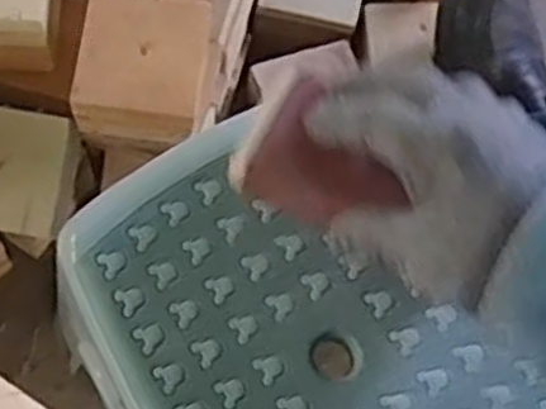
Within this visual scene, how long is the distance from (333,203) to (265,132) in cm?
5.4

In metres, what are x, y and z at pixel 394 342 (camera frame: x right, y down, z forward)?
(0.066, 0.076, 0.516)

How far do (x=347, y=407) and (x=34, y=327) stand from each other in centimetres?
40.0

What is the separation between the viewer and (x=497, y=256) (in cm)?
40.3

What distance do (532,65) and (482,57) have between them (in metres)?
0.044

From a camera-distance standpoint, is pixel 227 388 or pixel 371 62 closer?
pixel 227 388

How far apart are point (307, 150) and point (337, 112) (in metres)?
0.031

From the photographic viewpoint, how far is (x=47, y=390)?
31.96 inches

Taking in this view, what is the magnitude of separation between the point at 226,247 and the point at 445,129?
0.523ft

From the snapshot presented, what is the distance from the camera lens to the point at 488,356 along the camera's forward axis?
519mm

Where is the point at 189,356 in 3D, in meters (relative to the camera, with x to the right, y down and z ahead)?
(-0.047, 0.084, 0.502)

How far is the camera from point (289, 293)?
521mm

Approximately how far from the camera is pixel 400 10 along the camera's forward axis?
85.7cm

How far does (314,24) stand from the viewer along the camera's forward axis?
2.765 feet

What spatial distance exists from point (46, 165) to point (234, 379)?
264 millimetres

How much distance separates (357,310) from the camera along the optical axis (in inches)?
20.49

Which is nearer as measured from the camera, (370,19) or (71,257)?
(71,257)

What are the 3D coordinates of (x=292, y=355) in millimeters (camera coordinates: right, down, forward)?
(10, 84, 509)

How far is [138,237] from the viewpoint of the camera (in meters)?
0.520

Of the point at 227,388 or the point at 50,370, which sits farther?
the point at 50,370

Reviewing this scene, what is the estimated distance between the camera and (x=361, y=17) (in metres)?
0.856
